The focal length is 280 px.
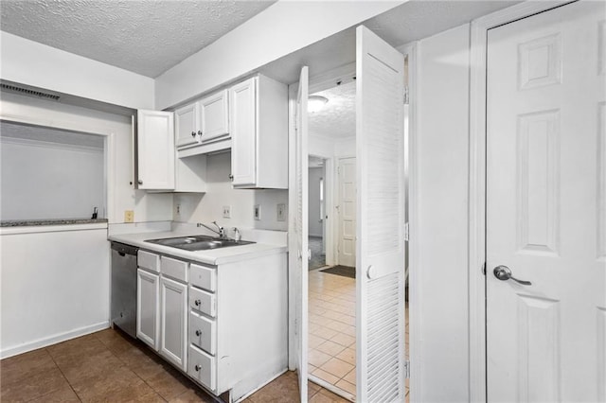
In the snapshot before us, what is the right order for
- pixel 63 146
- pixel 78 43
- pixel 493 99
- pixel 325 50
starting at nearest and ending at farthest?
pixel 493 99, pixel 325 50, pixel 78 43, pixel 63 146

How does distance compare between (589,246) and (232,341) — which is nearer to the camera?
(589,246)

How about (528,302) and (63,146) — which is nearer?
(528,302)

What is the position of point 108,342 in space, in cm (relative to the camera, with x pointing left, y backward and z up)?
(172, -250, -125)

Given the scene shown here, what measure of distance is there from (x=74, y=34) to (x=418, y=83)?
2424mm

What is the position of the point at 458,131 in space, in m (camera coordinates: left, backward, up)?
(-0.79, -1.44, 0.35)

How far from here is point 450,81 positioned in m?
1.46

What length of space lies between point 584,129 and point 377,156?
32.0 inches

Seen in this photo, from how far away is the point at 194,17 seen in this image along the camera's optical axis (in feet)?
6.21

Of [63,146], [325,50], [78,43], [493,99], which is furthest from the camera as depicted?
[63,146]

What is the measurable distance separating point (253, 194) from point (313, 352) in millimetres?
1414

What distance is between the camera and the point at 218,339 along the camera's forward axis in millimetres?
1671

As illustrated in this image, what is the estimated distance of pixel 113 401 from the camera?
175 cm

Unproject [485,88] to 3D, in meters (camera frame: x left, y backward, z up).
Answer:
(-0.88, -1.36, 0.54)

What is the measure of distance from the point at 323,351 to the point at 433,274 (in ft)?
4.33

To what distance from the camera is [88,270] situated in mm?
2707

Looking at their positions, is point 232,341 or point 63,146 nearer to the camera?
point 232,341

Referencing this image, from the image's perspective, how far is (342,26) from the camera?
4.73 ft

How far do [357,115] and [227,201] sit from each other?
1694 millimetres

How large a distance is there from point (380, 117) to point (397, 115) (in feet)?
0.54

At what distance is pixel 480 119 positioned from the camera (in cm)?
138

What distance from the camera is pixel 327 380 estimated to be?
1979mm

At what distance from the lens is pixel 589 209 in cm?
113
